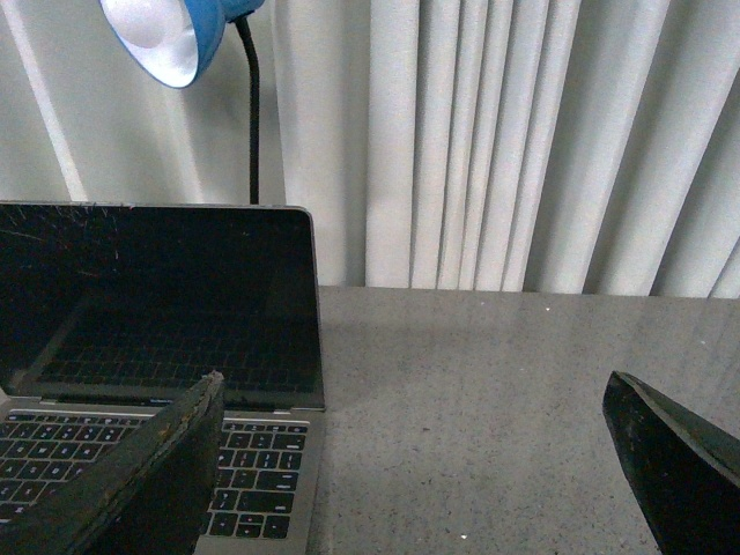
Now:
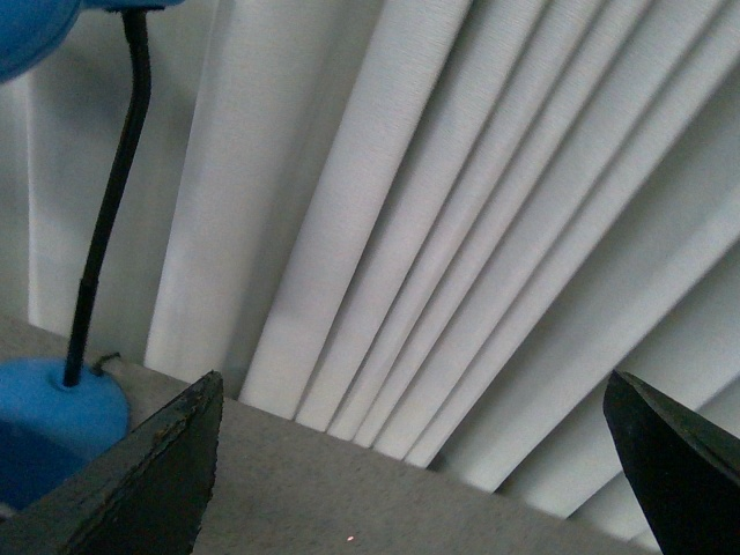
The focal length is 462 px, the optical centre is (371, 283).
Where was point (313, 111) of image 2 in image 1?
[351, 49]
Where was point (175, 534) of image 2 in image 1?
on the gripper
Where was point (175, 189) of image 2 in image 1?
[279, 142]
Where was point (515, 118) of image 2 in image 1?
out of view
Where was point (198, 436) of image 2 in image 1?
on the gripper
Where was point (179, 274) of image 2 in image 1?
[301, 199]
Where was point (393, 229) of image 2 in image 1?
[429, 102]
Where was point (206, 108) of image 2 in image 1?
[287, 72]
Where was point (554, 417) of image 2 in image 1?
[599, 206]
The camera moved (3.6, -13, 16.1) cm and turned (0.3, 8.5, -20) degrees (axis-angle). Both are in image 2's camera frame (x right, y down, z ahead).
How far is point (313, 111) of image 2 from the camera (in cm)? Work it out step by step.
In image 1: (351, 49)
Lens distortion: small
With the camera's turn undone = (351, 49) rotated by (-0.3, -8.5, 20) degrees = (365, 46)
Disparity in y = 46 − 111 = -65 px
Pixels from centre = 46 − 283 = -237 px
Depth = (focal length × move down − pixels from centre × move ahead) ÷ disparity = (462 × (-13) − (-237) × 16.1) ÷ (-65) = (-6006 − (-3815.7)) ÷ (-65) = -2190.3 ÷ (-65) = 33.7 cm
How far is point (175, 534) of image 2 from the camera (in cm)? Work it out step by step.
In image 1: it moves with the camera, so can't triangulate
Depth ≈ 7.9 cm
